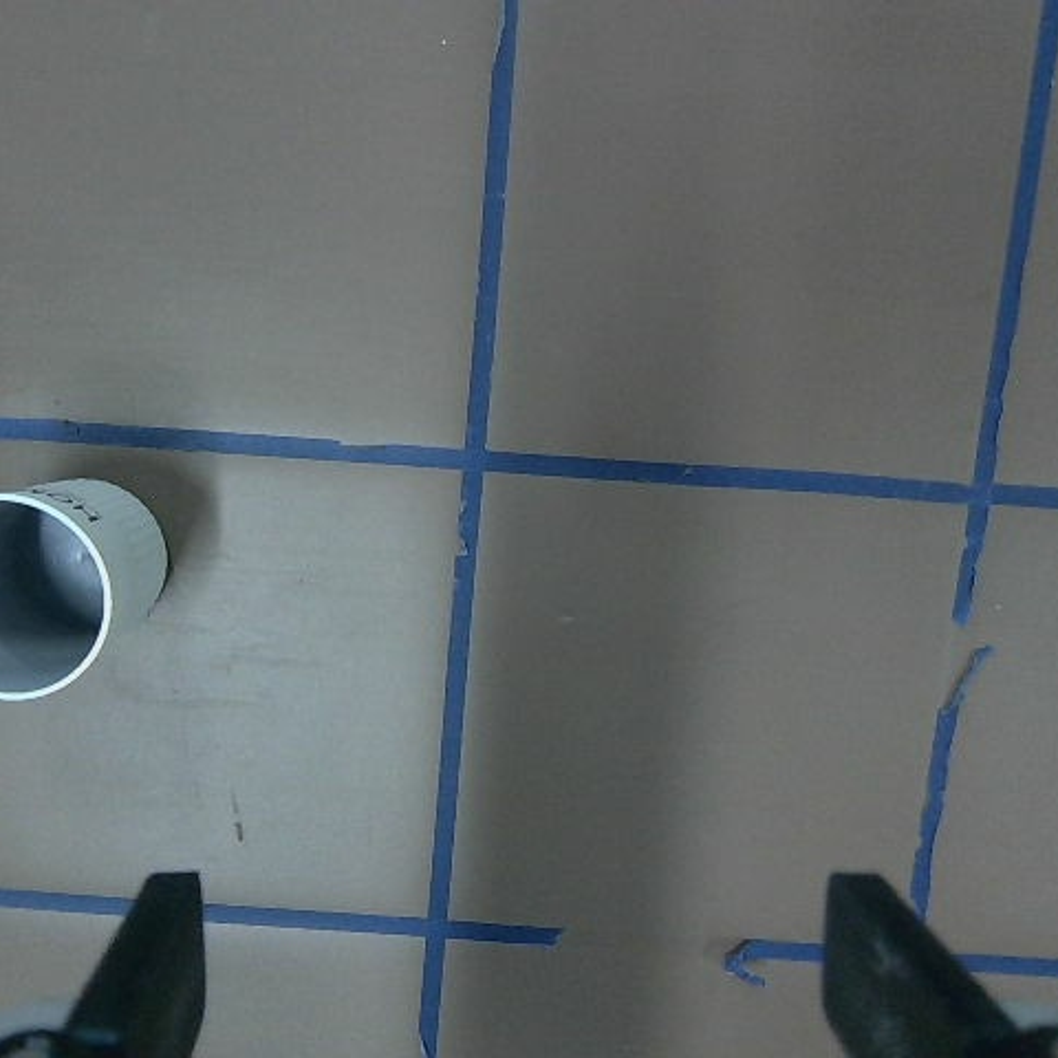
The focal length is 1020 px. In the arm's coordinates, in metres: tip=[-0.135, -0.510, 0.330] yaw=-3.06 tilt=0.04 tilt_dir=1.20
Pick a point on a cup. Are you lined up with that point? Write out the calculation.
Cup: at (16, 585)
Where the gripper would land: (464, 557)
Offset right in the image ≈ -0.212 m
Offset up in the image ≈ -0.010 m
Image right, in the arm's axes = (cos(yaw), sin(yaw)) = (cos(-3.06), sin(-3.06)) = (-0.997, -0.082)
Image up, in the arm's axes = (-sin(yaw), cos(yaw)) = (0.082, -0.997)
Move = offset right × image right + offset up × image up = -0.212 × (-0.997, -0.082) + (-0.010) × (0.082, -0.997) = (0.211, 0.027) m
New position = tip + move = (-0.135, -0.510) + (0.211, 0.027) = (0.076, -0.483) m
Distance to move = √(0.211² + 0.027²) = 0.213 m
Lined up (within 0.02 m)? 0.213 ≥ 0.02, so no
